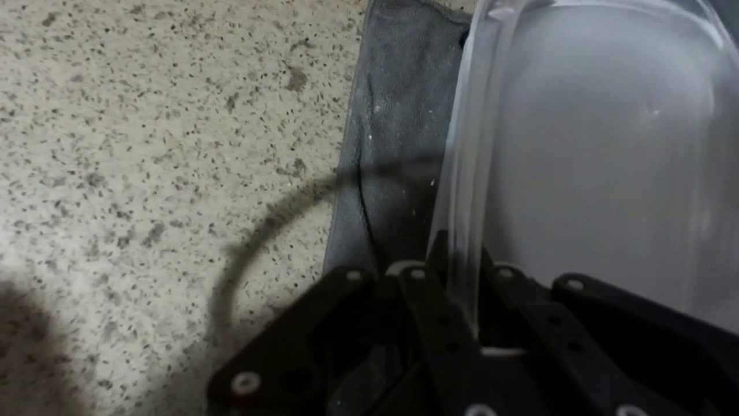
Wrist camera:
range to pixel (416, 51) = 298 millimeters.
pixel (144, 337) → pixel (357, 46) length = 232 millimeters.
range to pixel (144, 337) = 249 millimeters.
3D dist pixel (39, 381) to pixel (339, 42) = 272 millimeters.
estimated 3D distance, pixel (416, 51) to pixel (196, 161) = 166 millimeters.
